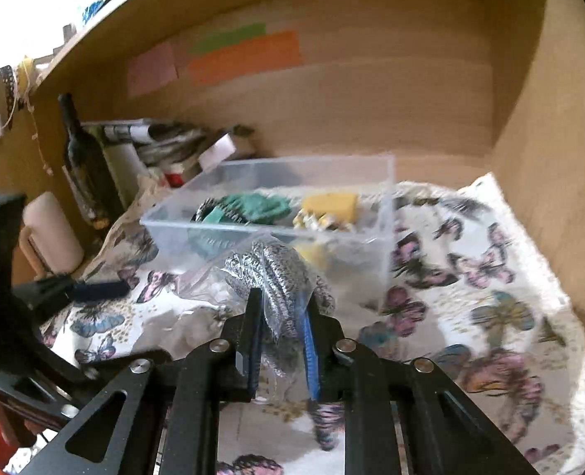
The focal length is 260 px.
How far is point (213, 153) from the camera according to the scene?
15.23 inches

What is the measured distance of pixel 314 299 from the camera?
11.3cm

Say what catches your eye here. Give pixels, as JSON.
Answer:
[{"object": "bagged cord", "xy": [273, 267]}]

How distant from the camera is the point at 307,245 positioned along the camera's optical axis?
18.4cm

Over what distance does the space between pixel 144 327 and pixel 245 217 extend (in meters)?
0.16

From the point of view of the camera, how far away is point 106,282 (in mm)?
175

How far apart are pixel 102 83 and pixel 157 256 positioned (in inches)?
19.06

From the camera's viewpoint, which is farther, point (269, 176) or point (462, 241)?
point (269, 176)

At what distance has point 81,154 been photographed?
0.28 metres

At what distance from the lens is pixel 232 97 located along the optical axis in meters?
0.39

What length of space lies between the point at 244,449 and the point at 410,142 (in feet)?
1.43

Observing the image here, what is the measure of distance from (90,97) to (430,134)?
70.0 centimetres

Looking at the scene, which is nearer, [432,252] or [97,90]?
[432,252]

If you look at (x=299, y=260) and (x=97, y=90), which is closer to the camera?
(x=299, y=260)

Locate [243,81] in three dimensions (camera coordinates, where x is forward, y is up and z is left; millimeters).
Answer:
(370, 266, 81)

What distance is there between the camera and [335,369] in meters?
0.07

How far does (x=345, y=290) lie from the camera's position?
0.668 ft

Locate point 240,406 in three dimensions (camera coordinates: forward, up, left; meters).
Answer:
(0.136, -0.109, 0.032)
